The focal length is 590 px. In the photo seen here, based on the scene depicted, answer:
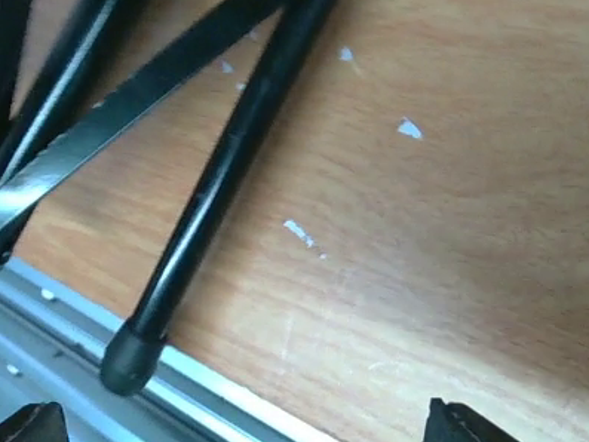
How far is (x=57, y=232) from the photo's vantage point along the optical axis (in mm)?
239

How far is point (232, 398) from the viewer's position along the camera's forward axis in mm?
199

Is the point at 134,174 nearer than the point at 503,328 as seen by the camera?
No

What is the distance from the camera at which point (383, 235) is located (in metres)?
0.17

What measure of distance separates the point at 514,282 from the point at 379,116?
5.9 centimetres

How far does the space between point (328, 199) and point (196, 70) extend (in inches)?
2.16

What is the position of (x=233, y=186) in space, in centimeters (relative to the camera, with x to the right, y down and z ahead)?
(-1.8, -1.0, 17.4)

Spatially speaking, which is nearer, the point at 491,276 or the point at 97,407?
the point at 491,276

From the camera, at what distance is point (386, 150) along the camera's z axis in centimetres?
17.1

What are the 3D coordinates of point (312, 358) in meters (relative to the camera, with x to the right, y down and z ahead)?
(0.005, 0.043, 0.183)

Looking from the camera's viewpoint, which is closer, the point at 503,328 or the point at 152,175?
the point at 503,328

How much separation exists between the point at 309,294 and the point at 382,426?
44 mm

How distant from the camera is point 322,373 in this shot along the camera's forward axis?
18.1cm

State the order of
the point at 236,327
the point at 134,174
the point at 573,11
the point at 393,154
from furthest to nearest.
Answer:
the point at 134,174
the point at 236,327
the point at 393,154
the point at 573,11

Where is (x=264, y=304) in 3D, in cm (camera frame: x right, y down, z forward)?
(-1.0, 2.7, 19.1)

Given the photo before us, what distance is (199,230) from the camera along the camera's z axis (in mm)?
177

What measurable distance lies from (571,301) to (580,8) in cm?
7.1

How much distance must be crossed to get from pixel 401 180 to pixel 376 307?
0.04 metres

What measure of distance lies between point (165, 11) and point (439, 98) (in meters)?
0.11

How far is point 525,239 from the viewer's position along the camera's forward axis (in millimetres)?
154

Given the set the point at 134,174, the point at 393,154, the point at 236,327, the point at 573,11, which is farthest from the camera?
the point at 134,174

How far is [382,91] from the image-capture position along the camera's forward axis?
0.17 metres

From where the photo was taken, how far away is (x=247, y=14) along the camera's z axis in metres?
0.16
